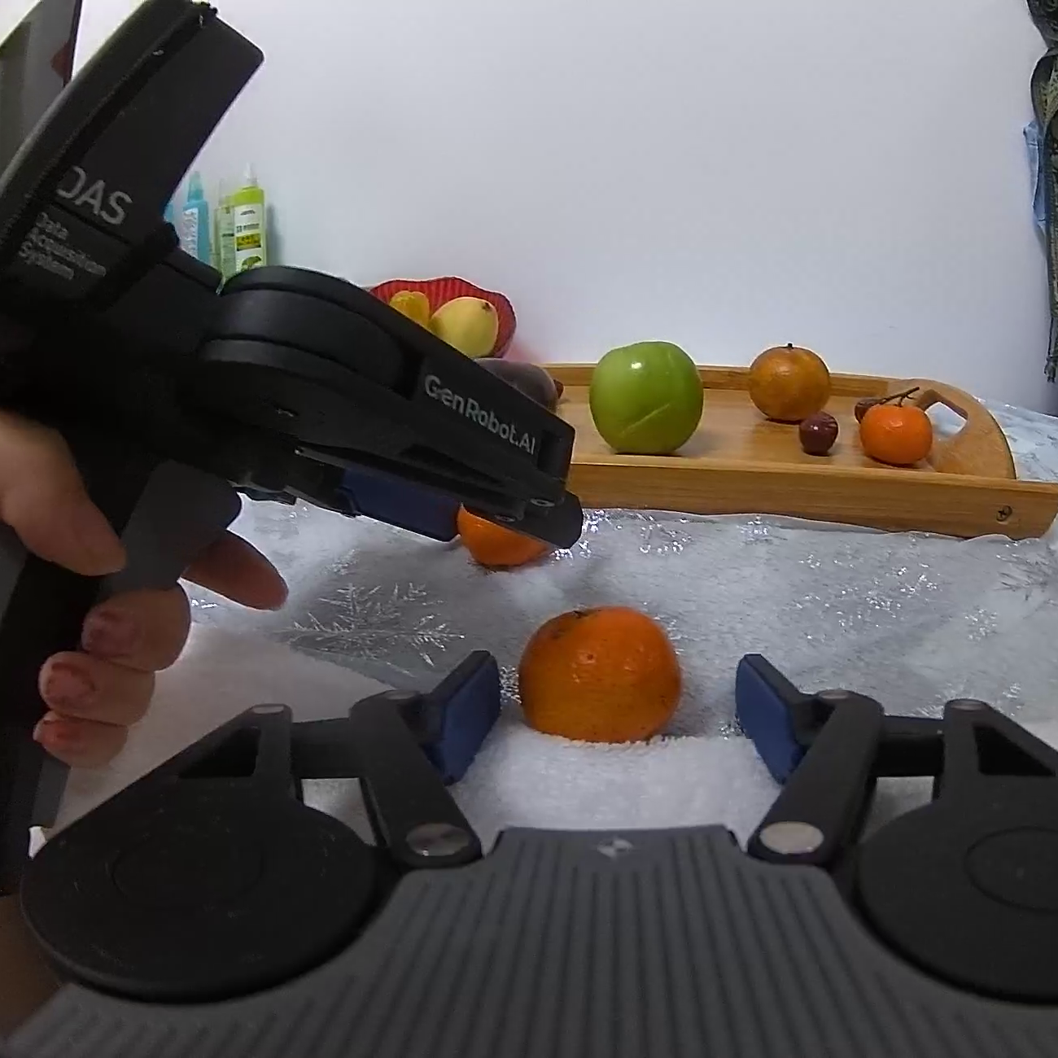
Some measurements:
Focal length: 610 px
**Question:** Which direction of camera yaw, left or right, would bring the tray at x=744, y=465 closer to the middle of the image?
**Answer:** Right

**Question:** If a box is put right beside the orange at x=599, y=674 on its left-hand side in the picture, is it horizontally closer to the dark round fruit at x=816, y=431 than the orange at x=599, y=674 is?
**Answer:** No

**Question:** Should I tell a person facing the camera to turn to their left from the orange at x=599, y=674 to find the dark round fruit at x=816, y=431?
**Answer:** Yes

